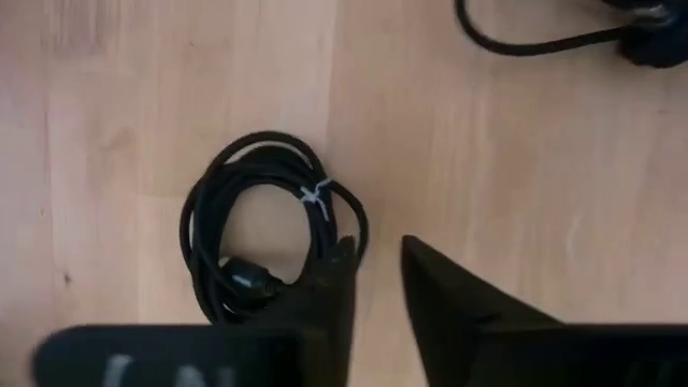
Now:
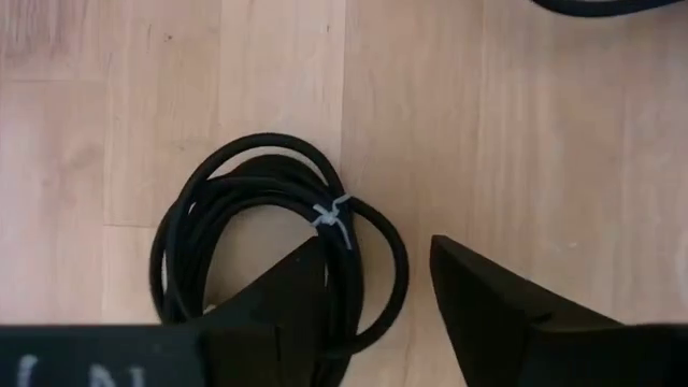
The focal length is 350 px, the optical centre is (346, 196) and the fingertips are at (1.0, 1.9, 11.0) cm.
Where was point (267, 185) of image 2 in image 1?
[266, 170]
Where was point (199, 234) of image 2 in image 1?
[216, 206]
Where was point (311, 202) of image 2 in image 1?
[299, 184]
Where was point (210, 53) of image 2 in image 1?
[225, 59]
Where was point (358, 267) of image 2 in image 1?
[334, 233]
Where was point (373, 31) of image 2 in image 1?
[355, 48]
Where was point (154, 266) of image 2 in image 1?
[183, 228]
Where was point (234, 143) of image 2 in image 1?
[244, 138]
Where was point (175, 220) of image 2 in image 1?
[200, 196]
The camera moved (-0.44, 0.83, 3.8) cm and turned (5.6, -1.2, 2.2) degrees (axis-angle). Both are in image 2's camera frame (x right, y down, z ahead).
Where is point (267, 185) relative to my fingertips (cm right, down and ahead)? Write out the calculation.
Match in image 1: (266, 170)
Lens distortion: small
With the camera's turn undone = (266, 170) rotated by (-5.6, 1.2, -2.2) degrees = (274, 207)
Shift in y = 207 - 185 = 22 px
Pixels from centre = 207 - 196 = 11 px
Depth = (focal length × move down - pixels from centre × move ahead) / shift = (350 × 0.83 - 11 × 3.8) / 22 = (290.5 - 41.8) / 22 = 248.7 / 22 = 11.3 cm
Right of the camera = (x - centre x) × depth / focal length = (267 - 346) × 11.3 / 350 = -2.6 cm
Down from the camera = (y - centre y) × depth / focal length = (185 - 196) × 11.3 / 350 = -0.4 cm
From the fingertips = (right, down, depth) - fingertips = (-2.6, -0.4, 11.3) - (1.0, 1.9, 11.0) = (-3.6, -2.3, 0.3) cm
Is that point where the fingertips would close? no
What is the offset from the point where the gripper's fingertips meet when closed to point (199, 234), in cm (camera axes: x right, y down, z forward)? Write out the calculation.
Match in image 1: (216, 206)
Lens distortion: small
With the camera's turn undone = (216, 206) rotated by (-5.6, 1.2, -2.2) degrees = (224, 245)
Shift in x = 224 - 199 = 25 px
Pixels from centre = 224 - 346 = -122 px
Depth = (focal length × move right - pixels from centre × move ahead) / shift = (350 × (-0.44) - (-122) × 3.8) / 25 = (-154 - (-463.6)) / 25 = 309.6 / 25 = 12.4 cm
Right of the camera = (x - centre x) × depth / focal length = (199 - 346) × 12.4 / 350 = -5.2 cm
Down from the camera = (y - centre y) × depth / focal length = (234 - 196) × 12.4 / 350 = 1.3 cm
From the fingertips = (right, down, depth) - fingertips = (-5.2, 1.3, 12.4) - (1.0, 1.9, 11.0) = (-6.2, -0.6, 1.4) cm
Is that point where the fingertips would close? no
